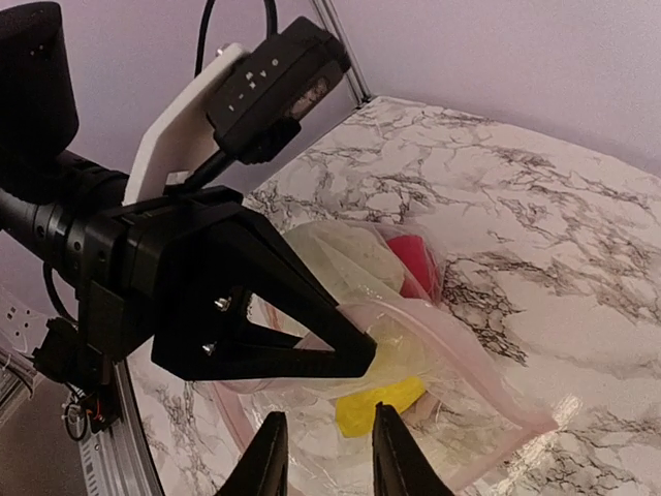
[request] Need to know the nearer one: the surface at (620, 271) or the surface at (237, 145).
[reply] The surface at (237, 145)
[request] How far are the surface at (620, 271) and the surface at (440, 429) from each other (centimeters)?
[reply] 24.4 cm
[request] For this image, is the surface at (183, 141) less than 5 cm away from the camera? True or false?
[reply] False
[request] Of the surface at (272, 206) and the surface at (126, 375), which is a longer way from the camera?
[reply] The surface at (272, 206)
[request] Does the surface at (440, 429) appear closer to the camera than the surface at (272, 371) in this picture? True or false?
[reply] False
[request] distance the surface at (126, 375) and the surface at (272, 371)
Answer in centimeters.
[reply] 46.7 cm
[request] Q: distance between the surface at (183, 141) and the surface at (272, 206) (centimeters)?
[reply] 48.8 cm
